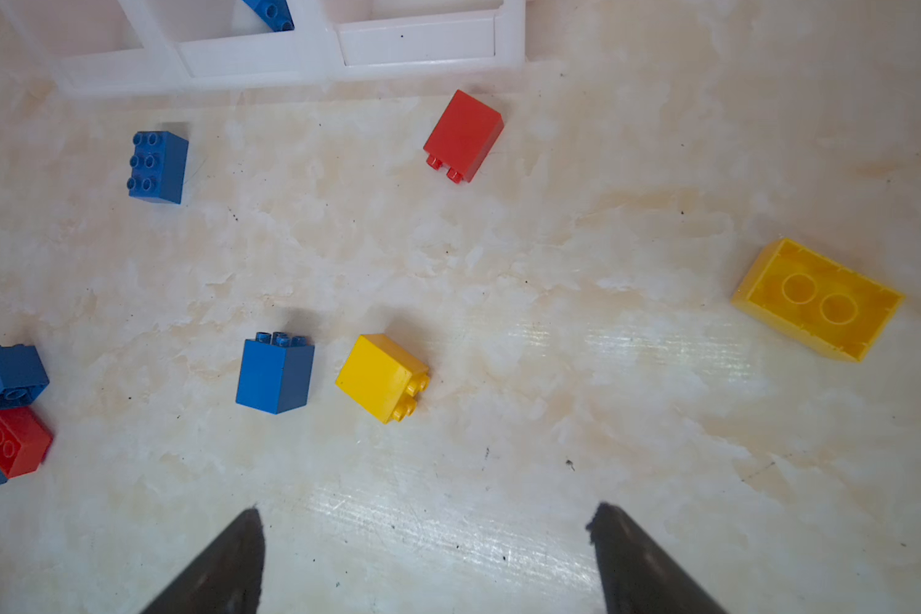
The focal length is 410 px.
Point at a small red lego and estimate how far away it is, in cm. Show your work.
Pixel: (469, 125)
Edge pixels: (437, 124), (487, 153)
Size in the image = √((487 − 437)² + (153 − 124)²) = 58 px
Real size ≈ 3.5 cm
Distance from the camera = focal length × real size / size in the image = 410 × 3.5 / 58 = 24.7 cm
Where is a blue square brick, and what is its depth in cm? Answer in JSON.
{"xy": [10, 379], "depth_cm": 33.8}
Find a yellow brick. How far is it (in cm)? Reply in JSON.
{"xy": [819, 302], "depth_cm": 18.1}
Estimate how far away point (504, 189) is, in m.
0.25
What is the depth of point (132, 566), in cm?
32.0
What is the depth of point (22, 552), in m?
0.36
